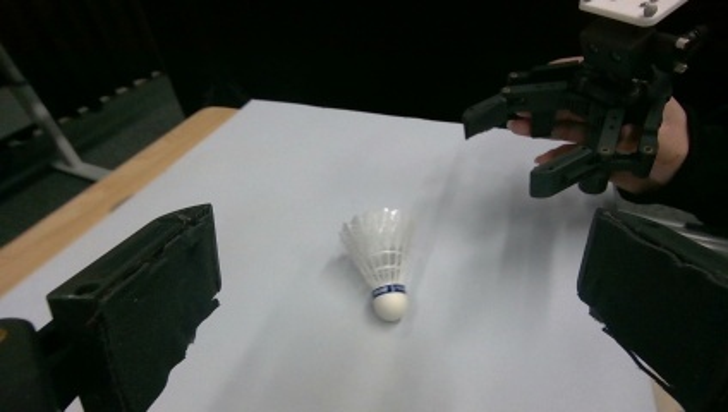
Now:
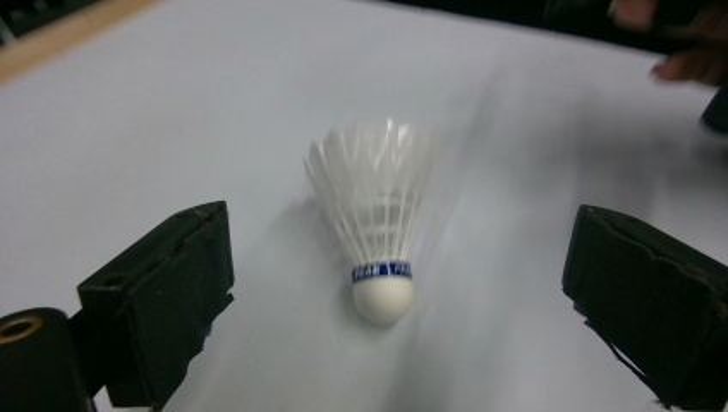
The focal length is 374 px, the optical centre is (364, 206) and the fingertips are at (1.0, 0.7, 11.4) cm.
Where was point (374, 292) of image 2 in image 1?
[385, 302]
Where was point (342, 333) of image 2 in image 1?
[368, 329]
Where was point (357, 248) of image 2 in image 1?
[374, 279]
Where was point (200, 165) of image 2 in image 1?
[271, 240]
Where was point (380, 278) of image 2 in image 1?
[387, 294]
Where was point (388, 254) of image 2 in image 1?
[391, 281]
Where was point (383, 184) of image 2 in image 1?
[385, 243]
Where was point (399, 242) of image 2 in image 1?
[397, 274]
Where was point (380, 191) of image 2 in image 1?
[383, 247]
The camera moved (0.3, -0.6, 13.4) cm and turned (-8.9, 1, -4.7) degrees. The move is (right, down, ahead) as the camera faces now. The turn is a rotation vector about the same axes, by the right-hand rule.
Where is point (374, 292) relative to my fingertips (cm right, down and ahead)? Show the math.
Same point in image 1: (385, 302)
Lens distortion: small
Without the rotation = (385, 302) rotated by (8.9, -1, 4.7) degrees = (373, 243)
Shift in y = 243 - 292 = -49 px
Pixels from centre = 243 - 206 = 37 px
Depth = (focal length · move down - pixels from centre · move ahead) / shift = (374 · (-0.6) - 37 · 13.4) / (-49) = (-224.4 - 495.8) / (-49) = -720.2 / (-49) = 14.7 cm
Right of the camera = (x - centre x) · depth / focal length = (374 - 364) · 14.7 / 374 = 0.4 cm
Down from the camera = (y - centre y) · depth / focal length = (292 - 206) · 14.7 / 374 = 3.4 cm
From the fingertips = (right, down, depth) - fingertips = (0.4, 3.4, 14.7) - (1.0, 0.7, 11.4) = (-0.6, 2.7, 3.3) cm
Is that point where the fingertips would close? no
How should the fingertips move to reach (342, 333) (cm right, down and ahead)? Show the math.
Same point in image 1: (368, 329)
Lens distortion: small
Without the rotation = (368, 329) rotated by (8.9, -1, 4.7) degrees = (354, 267)
Shift in y = 267 - 333 = -66 px
Pixels from centre = 267 - 206 = 61 px
Depth = (focal length · move down - pixels from centre · move ahead) / shift = (374 · (-0.6) - 61 · 13.4) / (-66) = (-224.4 - 817.4) / (-66) = -1041.8 / (-66) = 15.8 cm
Right of the camera = (x - centre x) · depth / focal length = (342 - 364) · 15.8 / 374 = -0.9 cm
Down from the camera = (y - centre y) · depth / focal length = (333 - 206) · 15.8 / 374 = 5.4 cm
From the fingertips = (right, down, depth) - fingertips = (-0.9, 5.4, 15.8) - (1.0, 0.7, 11.4) = (-1.9, 4.7, 4.4) cm
Is that point where the fingertips would close? no
